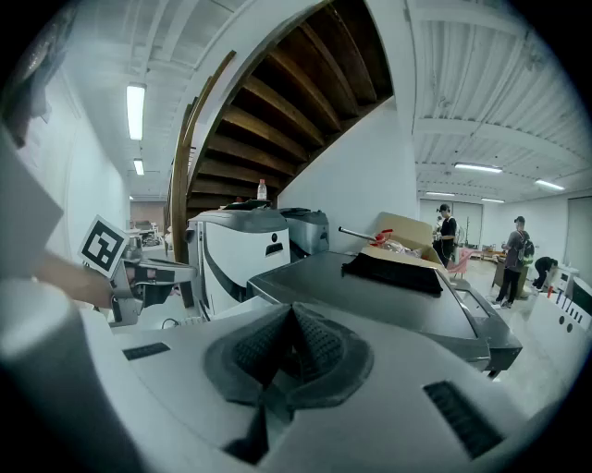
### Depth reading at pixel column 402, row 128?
108.4 cm

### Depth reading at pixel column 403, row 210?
124.1 cm

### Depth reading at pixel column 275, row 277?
43.2 cm

